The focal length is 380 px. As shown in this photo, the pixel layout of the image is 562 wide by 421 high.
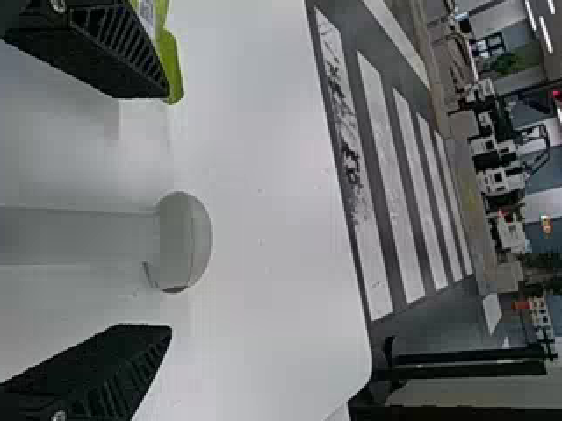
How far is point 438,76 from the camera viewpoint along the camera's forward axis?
6312mm

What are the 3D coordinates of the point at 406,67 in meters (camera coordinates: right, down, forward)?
(1.670, -1.905, 4.923)

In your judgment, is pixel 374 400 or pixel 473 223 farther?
pixel 473 223

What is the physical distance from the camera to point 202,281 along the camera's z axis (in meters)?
0.344

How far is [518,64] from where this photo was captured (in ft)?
40.944

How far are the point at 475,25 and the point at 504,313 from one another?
10.828 meters

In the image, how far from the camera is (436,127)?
228.20 inches

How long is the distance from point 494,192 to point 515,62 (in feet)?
23.914

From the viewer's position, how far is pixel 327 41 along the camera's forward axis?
2787 millimetres

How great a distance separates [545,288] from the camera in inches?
469.62

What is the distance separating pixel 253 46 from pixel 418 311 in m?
3.075

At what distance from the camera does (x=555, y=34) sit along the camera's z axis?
356.93 inches

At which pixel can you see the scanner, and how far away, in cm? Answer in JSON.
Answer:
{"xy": [180, 241], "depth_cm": 25.4}

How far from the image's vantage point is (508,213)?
8.089 m

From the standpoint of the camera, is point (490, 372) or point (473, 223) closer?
point (490, 372)

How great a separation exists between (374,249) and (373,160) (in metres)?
0.796

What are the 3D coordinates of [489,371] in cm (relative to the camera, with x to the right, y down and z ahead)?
(102.8, 79.6, 179.7)

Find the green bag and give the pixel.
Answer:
[167, 60]

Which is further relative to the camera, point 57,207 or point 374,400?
point 374,400
